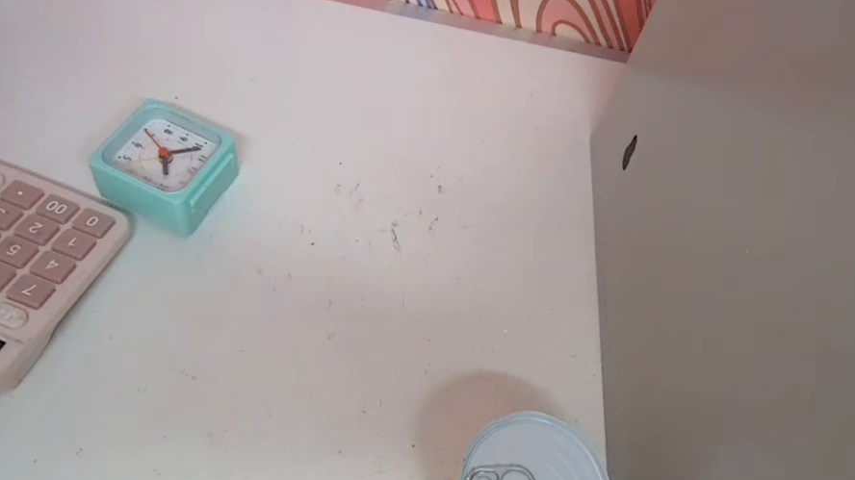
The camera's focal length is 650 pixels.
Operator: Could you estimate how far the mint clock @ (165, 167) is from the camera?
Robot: 385 mm
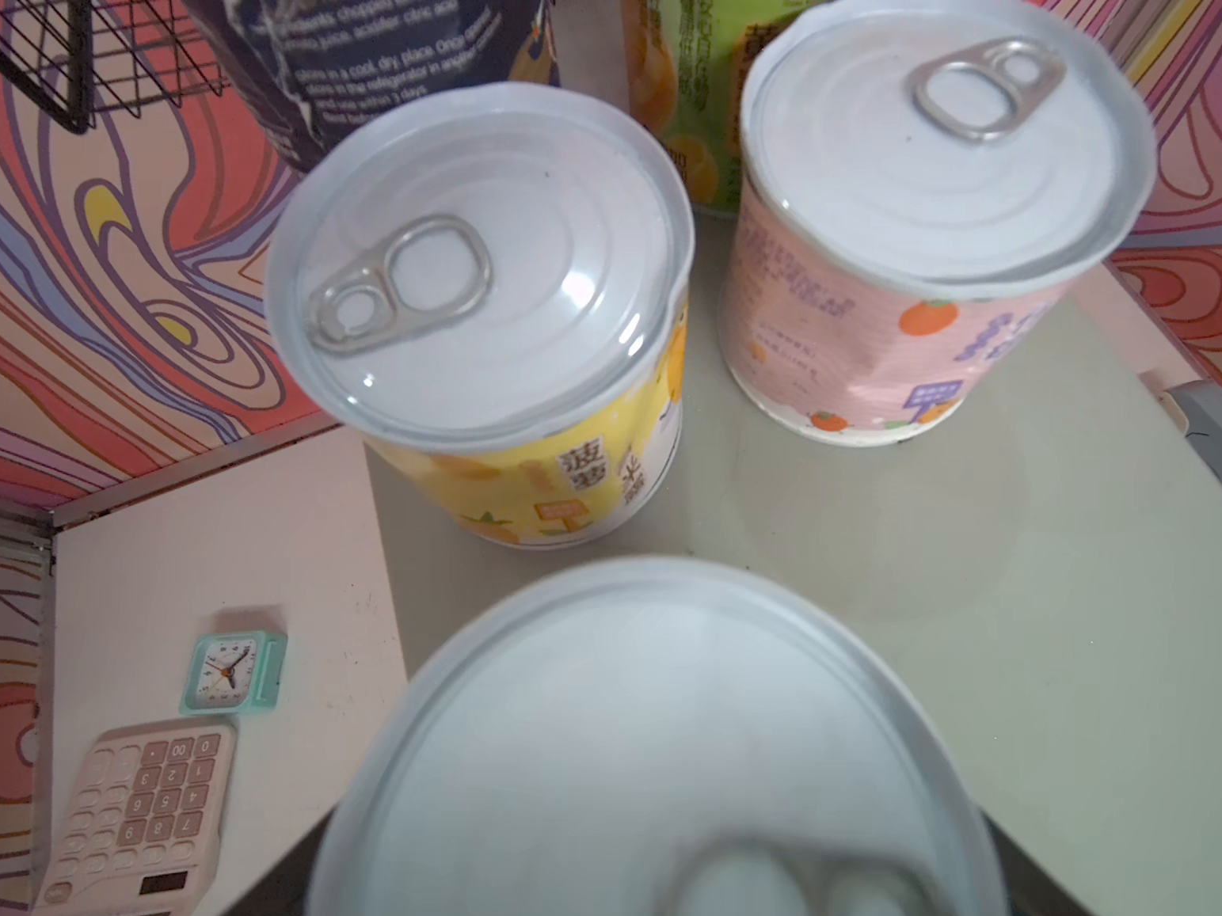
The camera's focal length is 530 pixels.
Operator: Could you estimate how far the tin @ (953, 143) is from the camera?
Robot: 102 mm
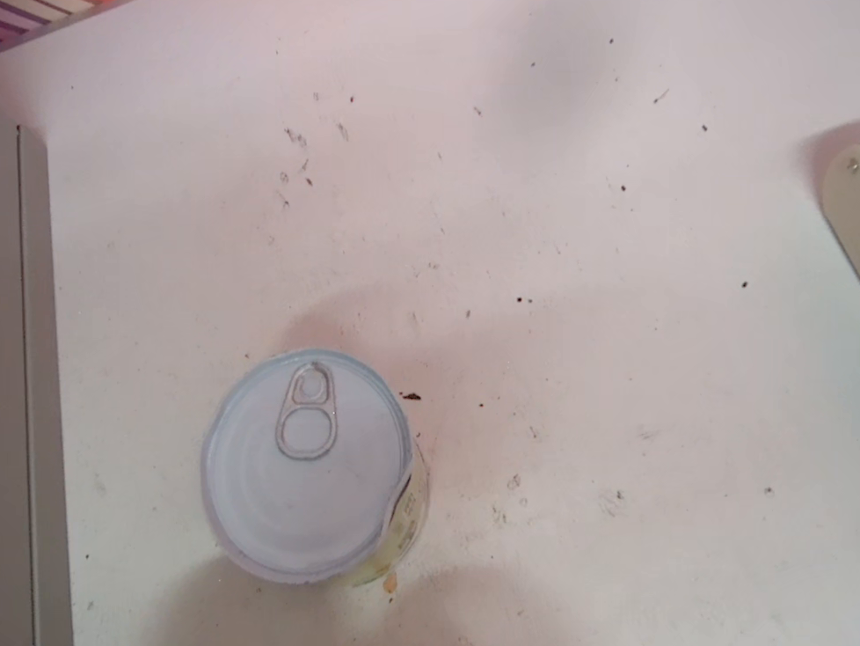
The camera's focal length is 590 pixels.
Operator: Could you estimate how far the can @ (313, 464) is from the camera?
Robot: 202 mm
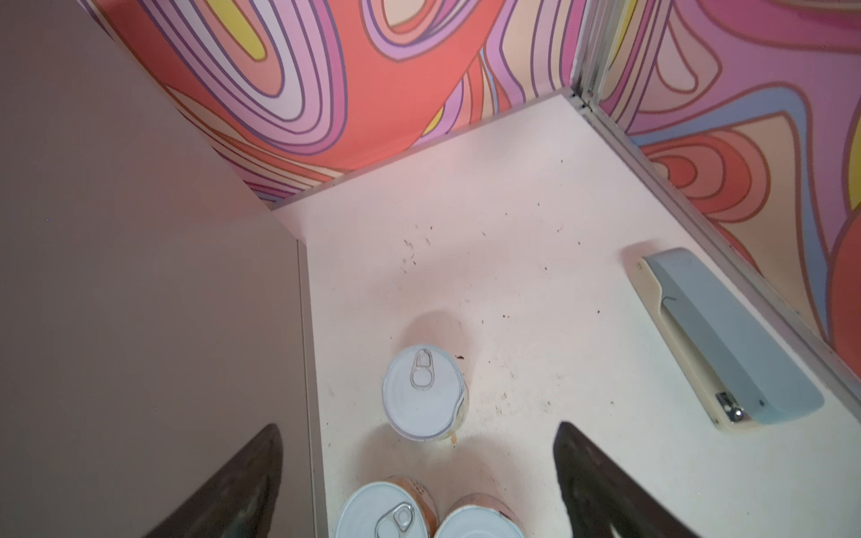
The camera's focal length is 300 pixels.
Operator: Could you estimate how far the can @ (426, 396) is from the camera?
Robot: 263 mm
